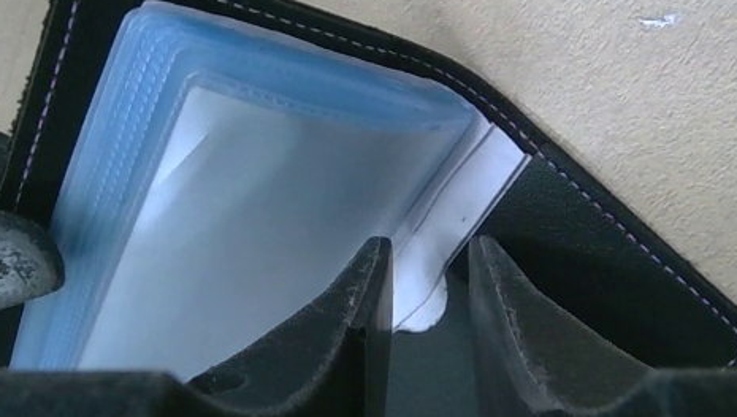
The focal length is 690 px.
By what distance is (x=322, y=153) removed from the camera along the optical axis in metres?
0.14

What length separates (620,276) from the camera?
0.14 meters

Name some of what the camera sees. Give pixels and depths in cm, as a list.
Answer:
- pale white plastic card [469,192]: 14.9 cm

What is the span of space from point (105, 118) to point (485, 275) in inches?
2.89

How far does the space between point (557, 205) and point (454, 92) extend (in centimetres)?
3.2

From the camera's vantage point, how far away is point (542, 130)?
0.14m

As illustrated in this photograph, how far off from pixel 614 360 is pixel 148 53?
9.1cm

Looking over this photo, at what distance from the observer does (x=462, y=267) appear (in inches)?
6.13

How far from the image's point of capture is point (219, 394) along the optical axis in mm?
73

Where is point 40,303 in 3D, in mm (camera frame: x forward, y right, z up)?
(143, -64, -19)

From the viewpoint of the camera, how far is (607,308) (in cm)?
13.8

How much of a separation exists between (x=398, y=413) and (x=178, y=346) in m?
0.06

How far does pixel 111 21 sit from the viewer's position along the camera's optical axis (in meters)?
0.12

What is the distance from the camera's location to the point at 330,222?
0.493 feet

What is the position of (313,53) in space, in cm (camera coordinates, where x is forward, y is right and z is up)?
(13.3, -1.0, 3.0)

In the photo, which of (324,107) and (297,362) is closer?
(297,362)

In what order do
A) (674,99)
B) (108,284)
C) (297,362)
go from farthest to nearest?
(108,284) → (674,99) → (297,362)
